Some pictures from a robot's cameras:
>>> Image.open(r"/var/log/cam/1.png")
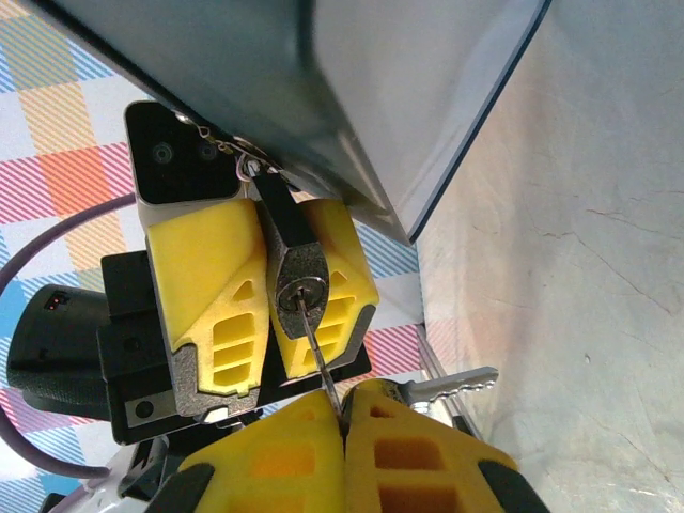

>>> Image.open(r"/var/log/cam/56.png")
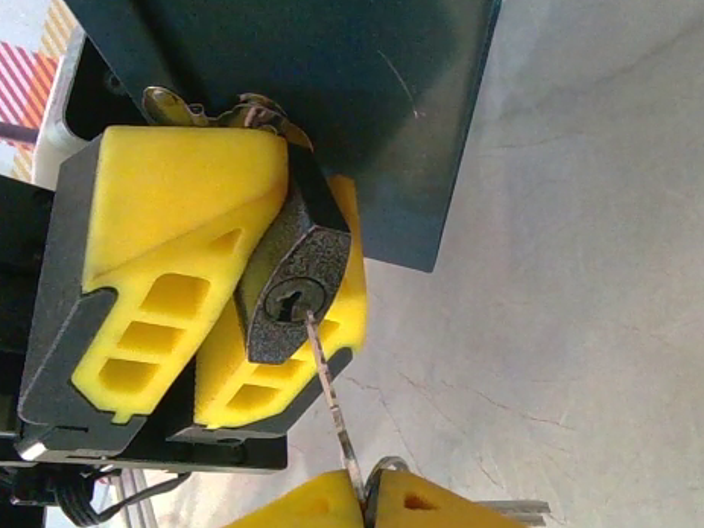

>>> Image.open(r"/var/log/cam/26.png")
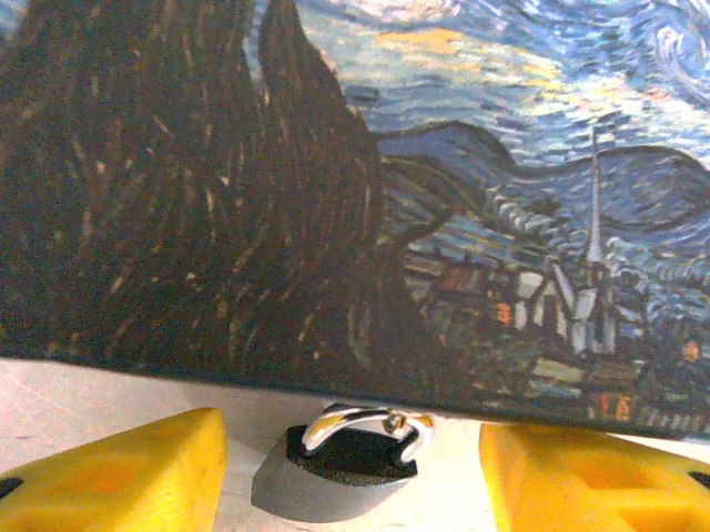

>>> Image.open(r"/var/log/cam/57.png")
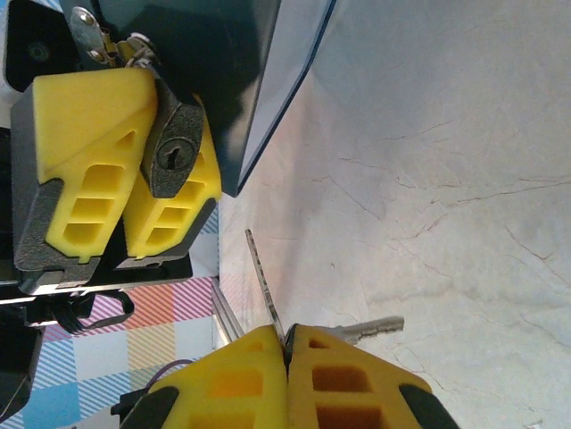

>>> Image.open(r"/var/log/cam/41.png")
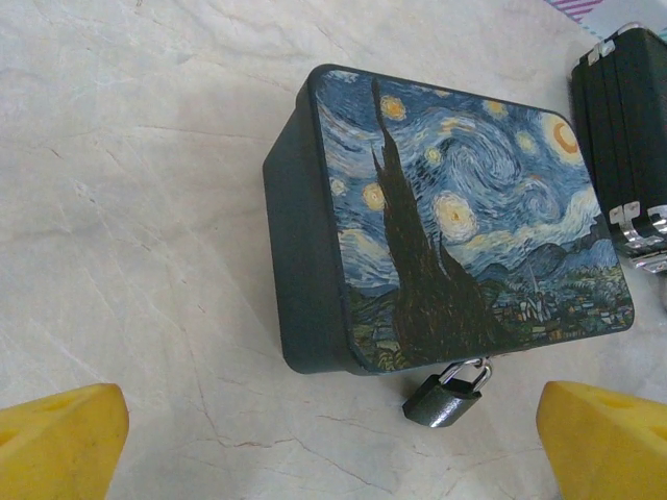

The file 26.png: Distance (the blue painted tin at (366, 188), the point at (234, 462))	8.5 cm
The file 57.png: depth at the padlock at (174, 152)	10.1 cm
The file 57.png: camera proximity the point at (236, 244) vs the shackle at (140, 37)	The shackle at (140, 37)
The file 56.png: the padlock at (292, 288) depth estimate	10.6 cm
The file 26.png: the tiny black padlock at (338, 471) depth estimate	10.4 cm
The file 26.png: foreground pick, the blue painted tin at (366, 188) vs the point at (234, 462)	The blue painted tin at (366, 188)
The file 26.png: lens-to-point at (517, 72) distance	7.2 cm
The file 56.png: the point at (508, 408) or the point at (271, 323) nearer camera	The point at (271, 323)
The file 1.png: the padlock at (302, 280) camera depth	9.4 cm
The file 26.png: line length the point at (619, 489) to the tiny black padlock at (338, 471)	6.2 cm
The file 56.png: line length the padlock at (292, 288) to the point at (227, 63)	4.3 cm
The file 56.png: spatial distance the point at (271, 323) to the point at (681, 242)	11.1 cm
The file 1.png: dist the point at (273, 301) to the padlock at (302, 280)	1.0 cm
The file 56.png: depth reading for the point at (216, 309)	11.1 cm
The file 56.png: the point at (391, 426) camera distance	24.4 cm
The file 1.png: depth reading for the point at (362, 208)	12.0 cm
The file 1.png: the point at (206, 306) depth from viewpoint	9.5 cm
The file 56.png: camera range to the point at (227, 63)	11.1 cm
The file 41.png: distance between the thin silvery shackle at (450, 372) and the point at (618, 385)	19.1 cm
